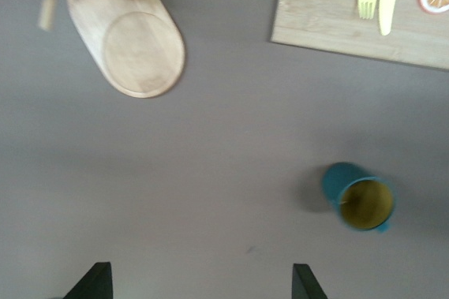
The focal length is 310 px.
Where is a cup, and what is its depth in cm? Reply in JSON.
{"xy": [354, 197], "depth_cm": 51.8}
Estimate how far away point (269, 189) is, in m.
0.533
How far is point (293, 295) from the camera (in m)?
0.144
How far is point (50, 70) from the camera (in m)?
0.501
